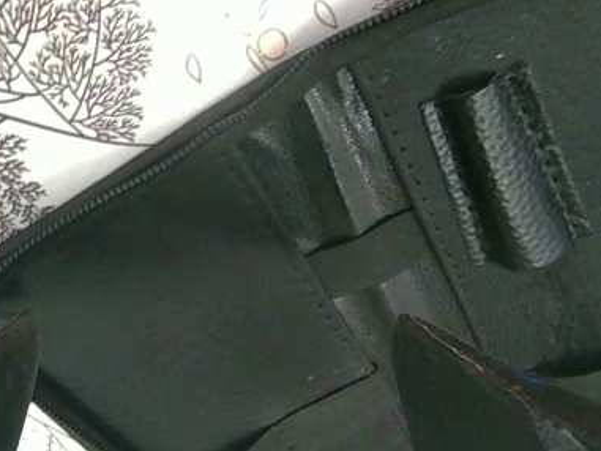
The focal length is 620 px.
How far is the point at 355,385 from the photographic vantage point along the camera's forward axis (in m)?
0.19

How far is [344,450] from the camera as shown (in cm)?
20.7

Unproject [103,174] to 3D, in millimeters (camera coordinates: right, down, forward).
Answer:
(-49, -13, 151)

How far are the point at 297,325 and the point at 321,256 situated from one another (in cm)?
2.4

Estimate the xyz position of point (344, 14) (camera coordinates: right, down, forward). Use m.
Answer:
(0.010, -0.049, 0.151)

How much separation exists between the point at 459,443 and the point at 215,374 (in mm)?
84

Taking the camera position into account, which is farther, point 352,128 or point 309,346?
point 309,346

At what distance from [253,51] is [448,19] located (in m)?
0.04

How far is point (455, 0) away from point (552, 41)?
24 millimetres

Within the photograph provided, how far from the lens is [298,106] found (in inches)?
5.67

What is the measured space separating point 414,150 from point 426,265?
3.5 centimetres

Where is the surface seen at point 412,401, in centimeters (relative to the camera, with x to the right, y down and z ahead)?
(2.4, 3.9, 13.8)

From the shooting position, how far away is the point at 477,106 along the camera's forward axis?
0.14 m

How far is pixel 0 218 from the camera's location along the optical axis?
0.15 meters

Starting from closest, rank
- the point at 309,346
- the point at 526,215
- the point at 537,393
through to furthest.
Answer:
the point at 537,393 < the point at 526,215 < the point at 309,346

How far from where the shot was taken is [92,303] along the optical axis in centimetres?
15.6

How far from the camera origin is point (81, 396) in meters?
0.17

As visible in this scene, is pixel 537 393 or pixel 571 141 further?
pixel 571 141

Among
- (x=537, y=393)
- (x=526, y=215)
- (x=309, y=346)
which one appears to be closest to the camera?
(x=537, y=393)

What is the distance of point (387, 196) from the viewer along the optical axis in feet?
0.53

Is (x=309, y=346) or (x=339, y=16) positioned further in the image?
(x=309, y=346)

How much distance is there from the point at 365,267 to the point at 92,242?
0.07m

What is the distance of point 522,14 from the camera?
14.0 cm
